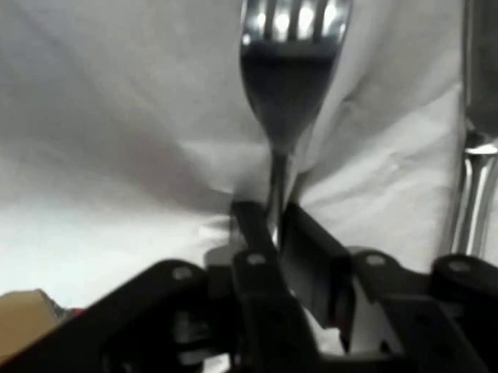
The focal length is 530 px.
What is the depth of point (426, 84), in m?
0.15
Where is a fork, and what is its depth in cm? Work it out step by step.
Pixel: (296, 9)
Edges: (241, 73), (329, 87)
Span in pixels = √((329 − 241)² + (87 − 73)²) = 89 px
Real span ≈ 2.4 cm
Distance from the camera = focal length × real span ÷ span in pixels = 530 × 2.4 ÷ 89 = 14.3 cm
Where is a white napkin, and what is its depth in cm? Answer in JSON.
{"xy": [97, 151], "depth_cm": 16.3}
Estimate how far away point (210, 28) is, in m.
0.14
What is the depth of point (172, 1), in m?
0.14
